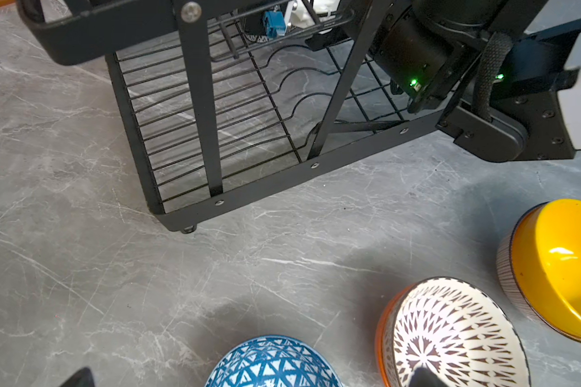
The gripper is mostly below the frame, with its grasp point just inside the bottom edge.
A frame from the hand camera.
TCP centering move for the dish rack @ <247, 114> (centimetres; positive means right and up): -1, +0
sideways move to the yellow bowl @ <577, 265> (centimetres; count right as positive): +30
the dish rack @ <247, 114> ahead of fingertips along the gripper's pointing direction (centimetres): 32
